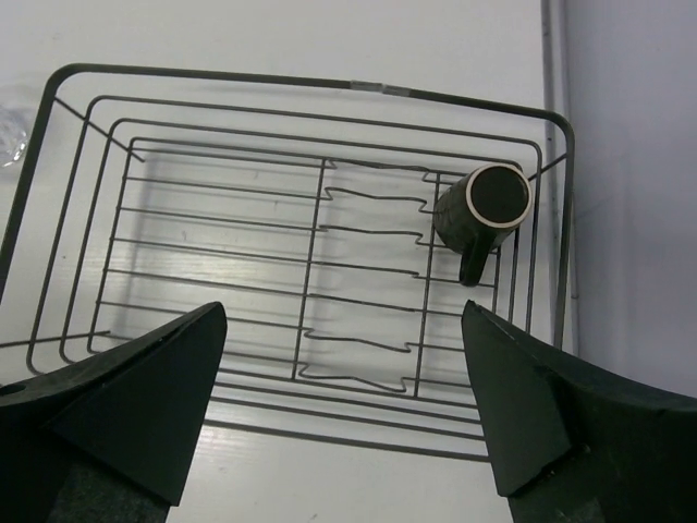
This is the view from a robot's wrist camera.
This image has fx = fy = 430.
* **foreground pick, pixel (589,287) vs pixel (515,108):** pixel (515,108)
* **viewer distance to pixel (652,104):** 0.330 m
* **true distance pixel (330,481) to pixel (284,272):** 0.195 m
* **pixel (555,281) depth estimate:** 0.407 m
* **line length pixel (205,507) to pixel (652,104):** 0.509 m
